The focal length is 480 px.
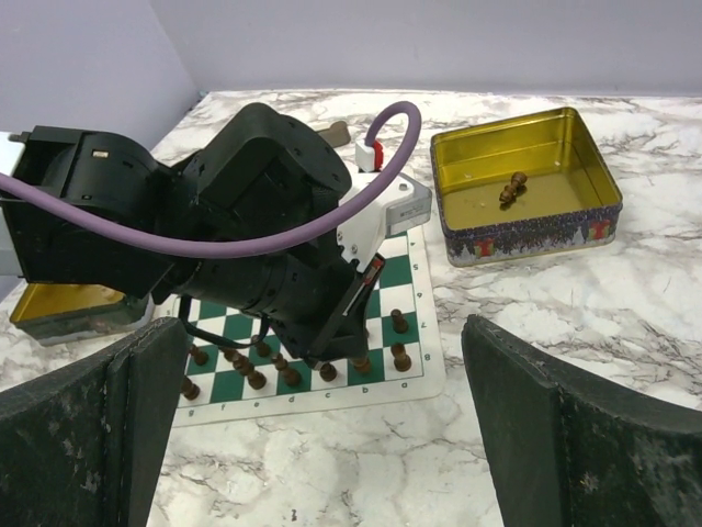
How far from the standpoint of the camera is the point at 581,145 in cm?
54.5

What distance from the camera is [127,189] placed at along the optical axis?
0.778 feet

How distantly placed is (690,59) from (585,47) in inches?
4.67

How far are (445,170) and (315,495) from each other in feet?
1.329

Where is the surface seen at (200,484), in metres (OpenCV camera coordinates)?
(-0.141, 0.206, 0.436)

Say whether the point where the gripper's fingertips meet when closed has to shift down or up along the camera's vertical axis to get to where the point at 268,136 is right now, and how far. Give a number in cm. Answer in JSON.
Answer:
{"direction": "up", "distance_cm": 8.2}

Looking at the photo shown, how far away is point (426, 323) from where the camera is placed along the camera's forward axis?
483 millimetres

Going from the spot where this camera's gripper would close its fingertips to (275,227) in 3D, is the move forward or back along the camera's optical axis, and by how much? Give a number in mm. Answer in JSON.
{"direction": "forward", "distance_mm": 114}

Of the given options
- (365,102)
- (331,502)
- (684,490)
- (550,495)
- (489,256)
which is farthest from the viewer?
(365,102)

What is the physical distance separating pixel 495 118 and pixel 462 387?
40.8 centimetres

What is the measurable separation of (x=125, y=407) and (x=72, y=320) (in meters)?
0.546

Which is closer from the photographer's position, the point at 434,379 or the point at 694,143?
the point at 434,379

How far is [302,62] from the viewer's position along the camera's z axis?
0.839 m

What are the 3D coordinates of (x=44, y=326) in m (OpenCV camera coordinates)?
(-0.382, 0.079, 0.578)

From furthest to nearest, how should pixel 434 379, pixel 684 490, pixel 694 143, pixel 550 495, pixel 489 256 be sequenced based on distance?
1. pixel 694 143
2. pixel 489 256
3. pixel 434 379
4. pixel 550 495
5. pixel 684 490

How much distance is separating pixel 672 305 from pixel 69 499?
19.08 inches

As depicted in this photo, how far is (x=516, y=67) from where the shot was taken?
679 millimetres

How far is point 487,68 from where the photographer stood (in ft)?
2.293

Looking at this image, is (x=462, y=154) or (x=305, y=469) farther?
(x=462, y=154)

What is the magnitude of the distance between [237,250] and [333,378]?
0.904 feet

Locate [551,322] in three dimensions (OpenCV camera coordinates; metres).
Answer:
(0.188, 0.055, 0.450)

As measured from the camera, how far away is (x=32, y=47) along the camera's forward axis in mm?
725

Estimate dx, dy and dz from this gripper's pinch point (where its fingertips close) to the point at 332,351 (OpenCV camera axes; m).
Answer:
(-0.006, 0.054, 0.250)

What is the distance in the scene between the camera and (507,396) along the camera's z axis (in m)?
0.110

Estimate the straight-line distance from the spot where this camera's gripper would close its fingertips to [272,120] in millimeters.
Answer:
139

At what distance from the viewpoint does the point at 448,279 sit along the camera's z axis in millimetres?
512
